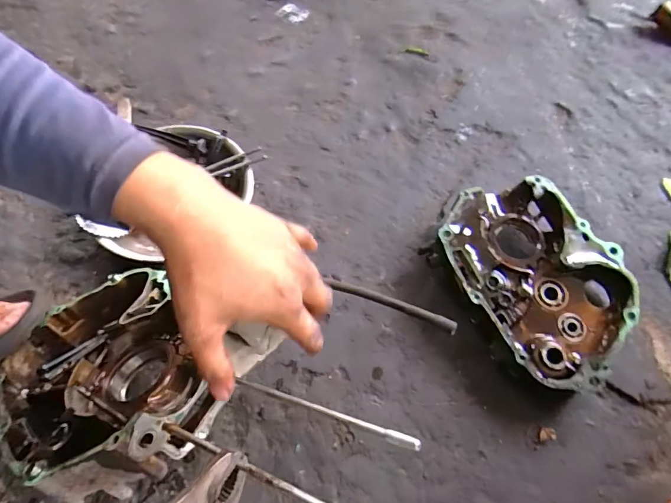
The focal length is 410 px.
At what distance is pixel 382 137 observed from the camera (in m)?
0.626

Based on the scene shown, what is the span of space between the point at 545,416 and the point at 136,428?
1.313ft

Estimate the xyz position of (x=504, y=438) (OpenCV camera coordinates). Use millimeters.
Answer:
(178, 198, 432)

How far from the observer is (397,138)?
625 mm

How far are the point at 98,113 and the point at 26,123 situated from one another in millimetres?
37

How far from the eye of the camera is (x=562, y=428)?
434 mm

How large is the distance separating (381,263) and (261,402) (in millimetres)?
219

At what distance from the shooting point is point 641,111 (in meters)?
0.647

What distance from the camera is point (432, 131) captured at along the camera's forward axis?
631mm

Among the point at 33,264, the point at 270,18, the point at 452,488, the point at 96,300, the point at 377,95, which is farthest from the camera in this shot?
the point at 270,18

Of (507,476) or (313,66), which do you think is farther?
(313,66)

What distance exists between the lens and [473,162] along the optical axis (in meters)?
0.602

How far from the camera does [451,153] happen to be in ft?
1.998

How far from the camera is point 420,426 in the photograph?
43.4 cm

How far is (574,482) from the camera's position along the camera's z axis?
16.19 inches

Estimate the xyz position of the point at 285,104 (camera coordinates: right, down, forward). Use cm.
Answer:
(-8.0, -23.5, 65.5)

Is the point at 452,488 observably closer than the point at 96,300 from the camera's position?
Yes

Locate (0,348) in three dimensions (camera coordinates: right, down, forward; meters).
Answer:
(-0.326, 0.094, 0.398)

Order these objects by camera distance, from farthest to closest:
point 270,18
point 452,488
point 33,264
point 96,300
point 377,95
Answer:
1. point 270,18
2. point 377,95
3. point 33,264
4. point 96,300
5. point 452,488

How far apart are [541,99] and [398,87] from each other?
223 millimetres

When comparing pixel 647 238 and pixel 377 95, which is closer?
pixel 647 238

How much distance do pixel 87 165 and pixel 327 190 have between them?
38.0cm

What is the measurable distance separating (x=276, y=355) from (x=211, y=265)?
246 mm
